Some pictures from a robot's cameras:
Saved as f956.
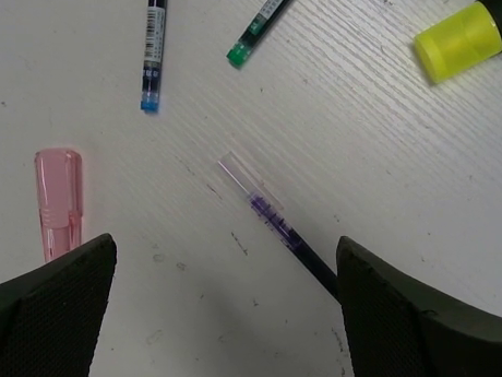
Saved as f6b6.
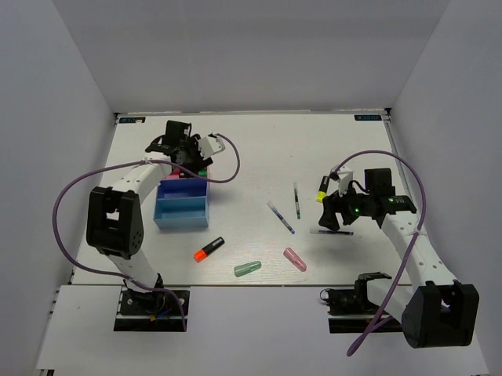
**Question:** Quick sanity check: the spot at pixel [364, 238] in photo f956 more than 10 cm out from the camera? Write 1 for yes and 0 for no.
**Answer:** 1

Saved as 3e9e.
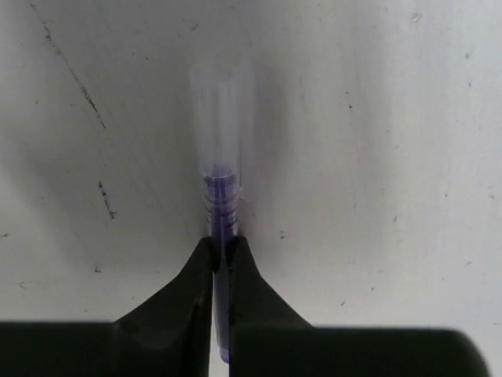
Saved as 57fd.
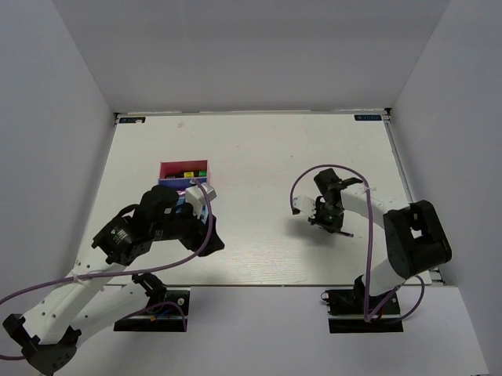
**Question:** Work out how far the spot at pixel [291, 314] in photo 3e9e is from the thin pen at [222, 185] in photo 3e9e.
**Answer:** About 5.5 cm.

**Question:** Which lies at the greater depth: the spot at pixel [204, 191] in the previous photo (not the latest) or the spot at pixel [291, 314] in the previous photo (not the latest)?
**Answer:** The spot at pixel [204, 191] in the previous photo (not the latest).

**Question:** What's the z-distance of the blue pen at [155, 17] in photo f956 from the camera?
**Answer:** About 24.1 cm.

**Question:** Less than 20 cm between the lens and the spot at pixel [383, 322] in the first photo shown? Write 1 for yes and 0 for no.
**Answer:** 1

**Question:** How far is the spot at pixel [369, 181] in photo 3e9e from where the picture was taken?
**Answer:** About 13.0 cm.

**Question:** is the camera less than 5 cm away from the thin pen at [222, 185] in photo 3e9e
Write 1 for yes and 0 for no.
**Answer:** 0

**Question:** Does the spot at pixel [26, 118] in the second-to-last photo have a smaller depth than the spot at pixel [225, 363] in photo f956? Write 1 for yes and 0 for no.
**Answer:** 1

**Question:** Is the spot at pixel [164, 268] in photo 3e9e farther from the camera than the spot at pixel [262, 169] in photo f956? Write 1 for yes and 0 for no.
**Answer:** 0

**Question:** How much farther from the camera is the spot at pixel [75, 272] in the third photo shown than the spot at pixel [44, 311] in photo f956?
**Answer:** 6.3 cm.

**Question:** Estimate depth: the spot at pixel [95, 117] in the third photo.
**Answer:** About 11.2 cm.

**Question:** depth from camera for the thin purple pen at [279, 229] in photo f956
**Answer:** About 24.3 cm.

